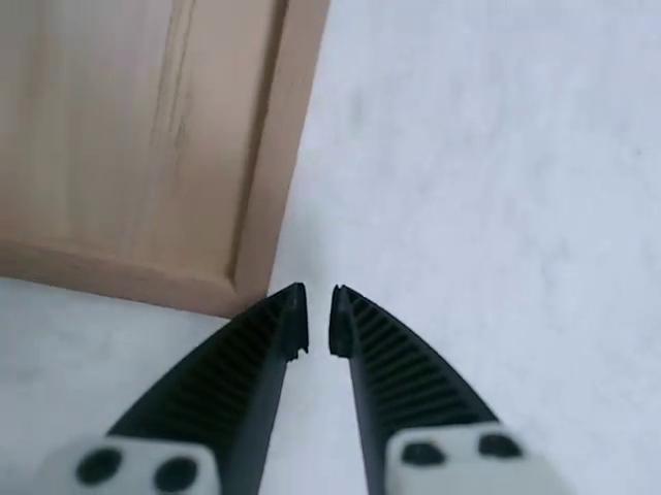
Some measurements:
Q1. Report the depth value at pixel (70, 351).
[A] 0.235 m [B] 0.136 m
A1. B

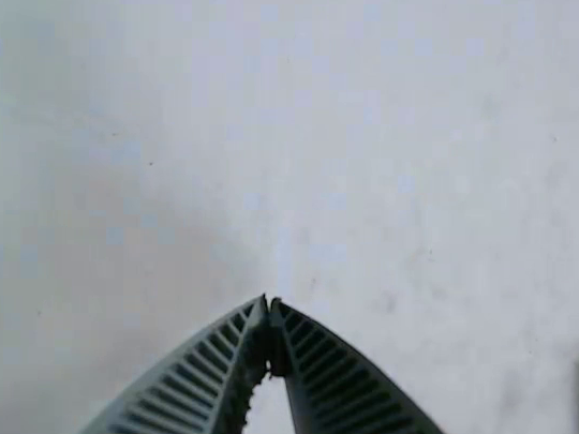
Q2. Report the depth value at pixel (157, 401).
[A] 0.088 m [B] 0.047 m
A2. A

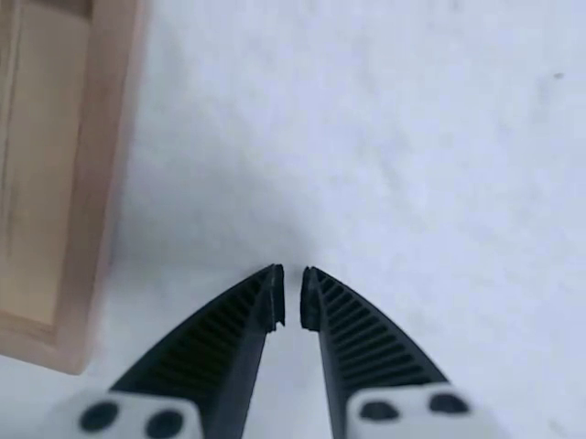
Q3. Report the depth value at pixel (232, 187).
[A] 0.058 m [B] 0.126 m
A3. B

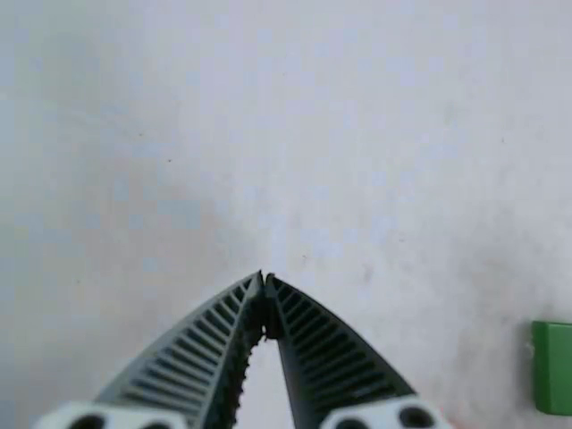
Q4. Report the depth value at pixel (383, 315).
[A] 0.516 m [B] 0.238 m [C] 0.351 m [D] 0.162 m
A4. D

